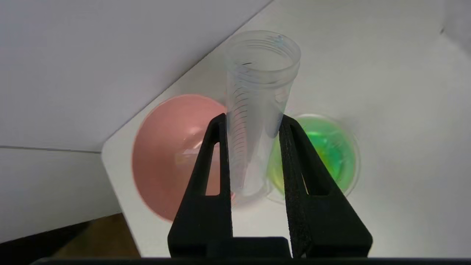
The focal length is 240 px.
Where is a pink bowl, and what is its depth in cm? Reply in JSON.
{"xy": [170, 133], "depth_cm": 33.2}
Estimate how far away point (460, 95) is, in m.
0.261
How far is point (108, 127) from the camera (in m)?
0.390
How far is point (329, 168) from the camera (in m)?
0.291
